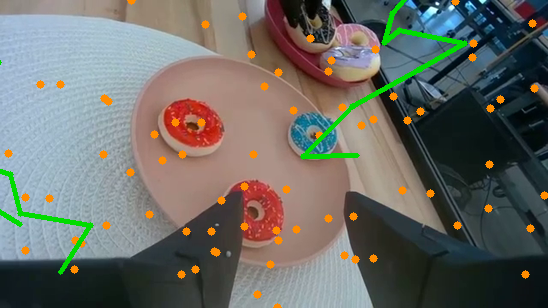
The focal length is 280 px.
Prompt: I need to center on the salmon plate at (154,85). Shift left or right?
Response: left

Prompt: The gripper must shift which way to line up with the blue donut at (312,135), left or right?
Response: right

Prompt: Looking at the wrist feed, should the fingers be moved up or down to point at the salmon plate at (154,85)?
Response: up

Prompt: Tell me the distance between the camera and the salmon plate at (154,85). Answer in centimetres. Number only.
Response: 20.7

